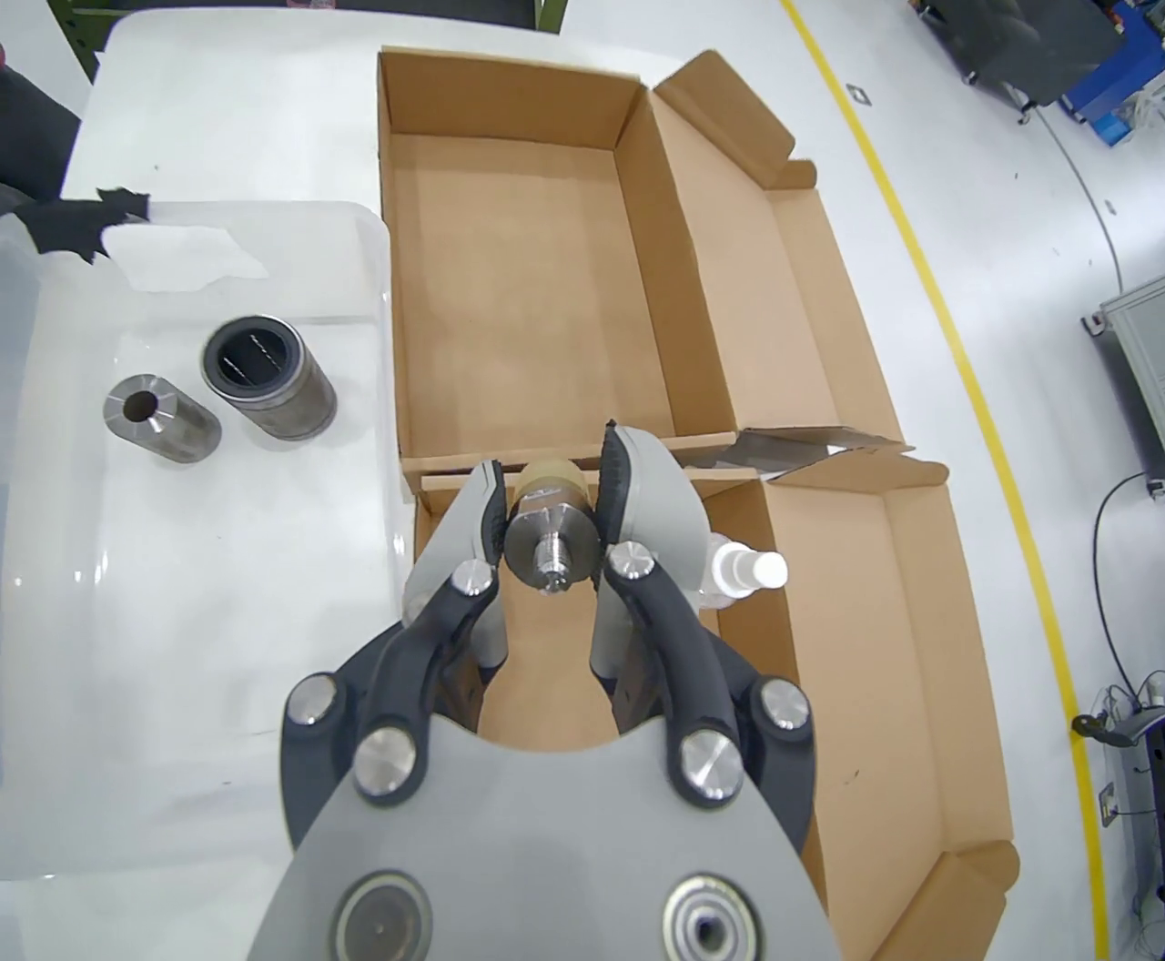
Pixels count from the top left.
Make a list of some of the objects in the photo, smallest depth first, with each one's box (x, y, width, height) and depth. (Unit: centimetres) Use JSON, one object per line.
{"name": "hollow metal cylinder", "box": [103, 374, 118, 89], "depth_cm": 23.5}
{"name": "translucent plastic bin", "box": [0, 203, 410, 755], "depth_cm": 24.5}
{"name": "hollow metal cylinder", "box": [202, 315, 135, 125], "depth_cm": 25.5}
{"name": "open cardboard box", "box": [479, 450, 539, 511], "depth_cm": 29.1}
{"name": "open cardboard box", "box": [379, 49, 523, 442], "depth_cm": 37.0}

